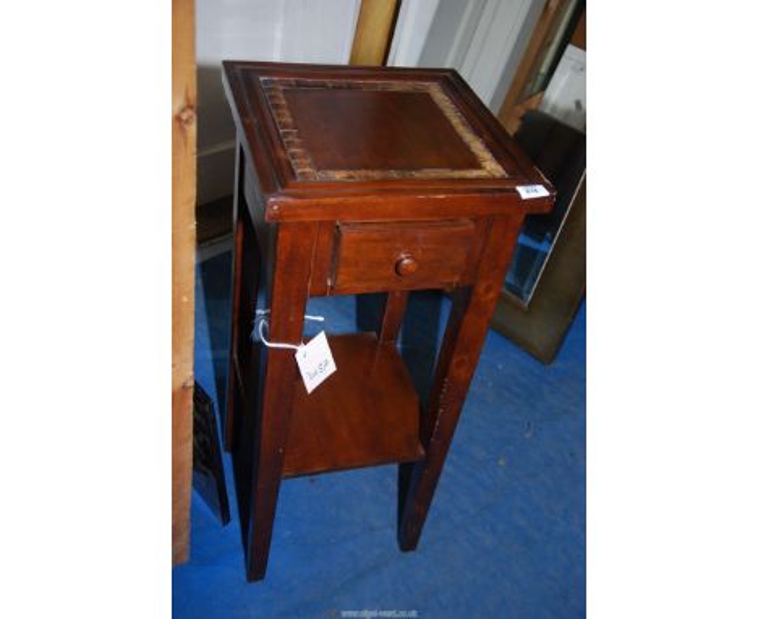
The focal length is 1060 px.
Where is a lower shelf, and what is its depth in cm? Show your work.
Position in the image: (355, 412)
Edges: (297, 475), (400, 358)
Size in the image = sqrt((400 - 297)^2 + (475 - 358)^2) = 156 px
Actual size: about 22.7 cm
Distance = focal length * actual size / size in the image = 1060 * 22.7 / 156 = 154.2 cm
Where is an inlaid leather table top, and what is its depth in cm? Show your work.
Position in the image: (370, 133)
Edges: (234, 110), (545, 179)
Size in the image = sqrt((545 - 234)^2 + (179 - 110)^2) = 319 px
Actual size: about 37.9 cm
Distance = focal length * actual size / size in the image = 1060 * 37.9 / 319 = 125.9 cm
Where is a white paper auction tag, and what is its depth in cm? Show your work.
Position in the image: (315, 362)
Edges: (310, 391), (323, 331)
Size in the image = sqrt((323 - 310)^2 + (391 - 331)^2) = 61 px
Actual size: about 7.7 cm
Distance = focal length * actual size / size in the image = 1060 * 7.7 / 61 = 133.8 cm
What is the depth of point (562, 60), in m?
1.958
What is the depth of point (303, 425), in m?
1.519
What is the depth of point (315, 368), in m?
1.331
